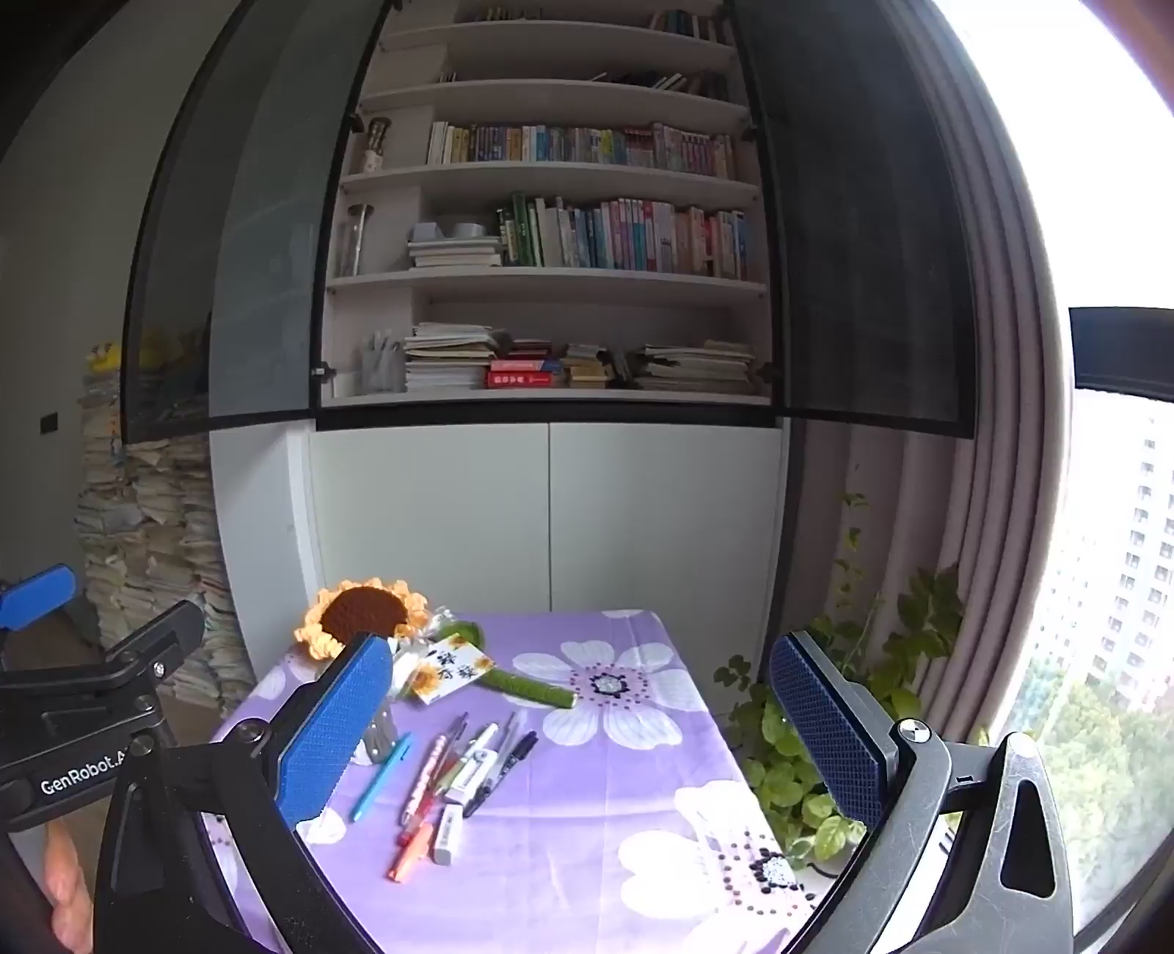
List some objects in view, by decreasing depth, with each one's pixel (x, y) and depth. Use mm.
stacked paper pile: [716, 367]; 1020 mm
book: [568, 249]; 953 mm
book: [548, 225]; 934 mm
stacked paper pile: [443, 356]; 890 mm
red book: [494, 379]; 878 mm
stacked paper pile: [481, 251]; 836 mm
book: [439, 128]; 793 mm
crochet sunflower: [336, 616]; 552 mm
green potted plant: [808, 825]; 527 mm
white eraser: [470, 776]; 362 mm
white eraser: [448, 834]; 293 mm
orange marker: [418, 847]; 274 mm

